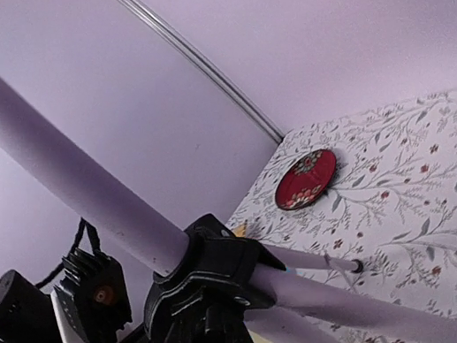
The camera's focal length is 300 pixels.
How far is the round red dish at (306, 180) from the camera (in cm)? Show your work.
Physical size ≈ 15.4 cm
Edge pixels: (279, 207), (333, 153)
Apparent size = sqrt((333 - 279)^2 + (207 - 153)^2) = 76 px
Depth = focal length * physical size / apparent size = 300 * 15.4 / 76 = 60.8 cm
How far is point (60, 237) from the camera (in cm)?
69.5
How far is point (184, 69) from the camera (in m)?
0.822
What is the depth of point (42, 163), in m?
0.088
